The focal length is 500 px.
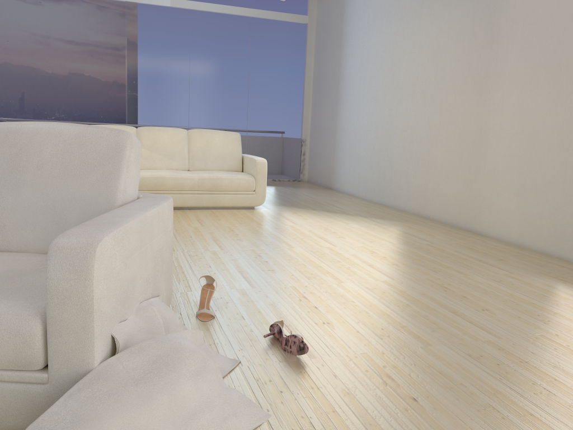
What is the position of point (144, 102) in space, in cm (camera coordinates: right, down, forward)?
(-228, -180, 797)

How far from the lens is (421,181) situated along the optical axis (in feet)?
18.4

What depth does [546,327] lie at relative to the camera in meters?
2.38

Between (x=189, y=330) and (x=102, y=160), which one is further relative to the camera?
(x=102, y=160)

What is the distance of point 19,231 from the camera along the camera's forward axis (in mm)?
1796

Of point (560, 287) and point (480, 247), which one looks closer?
point (560, 287)

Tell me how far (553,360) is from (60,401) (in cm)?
183

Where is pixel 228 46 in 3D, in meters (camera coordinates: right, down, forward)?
(-0.96, -2.79, 8.24)

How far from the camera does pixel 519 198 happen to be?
13.9 feet

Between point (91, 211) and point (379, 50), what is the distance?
5508 millimetres

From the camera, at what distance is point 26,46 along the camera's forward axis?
38.7 ft

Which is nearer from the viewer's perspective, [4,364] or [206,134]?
[4,364]

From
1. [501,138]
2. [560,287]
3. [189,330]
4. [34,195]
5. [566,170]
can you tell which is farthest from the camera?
[501,138]

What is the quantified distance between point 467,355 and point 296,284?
110cm

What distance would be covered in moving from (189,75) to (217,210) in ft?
11.9

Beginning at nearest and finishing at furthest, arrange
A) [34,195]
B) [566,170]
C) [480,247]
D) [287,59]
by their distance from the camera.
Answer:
[34,195], [566,170], [480,247], [287,59]

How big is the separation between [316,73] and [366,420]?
25.2ft

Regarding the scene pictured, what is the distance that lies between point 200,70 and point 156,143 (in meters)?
2.94

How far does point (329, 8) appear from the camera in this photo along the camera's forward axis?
26.3 ft

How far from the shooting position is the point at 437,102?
17.5ft

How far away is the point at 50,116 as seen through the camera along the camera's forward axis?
12511 mm

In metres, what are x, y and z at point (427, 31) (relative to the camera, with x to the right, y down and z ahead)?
(1.56, -2.02, 5.47)

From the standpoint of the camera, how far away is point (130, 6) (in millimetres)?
7673
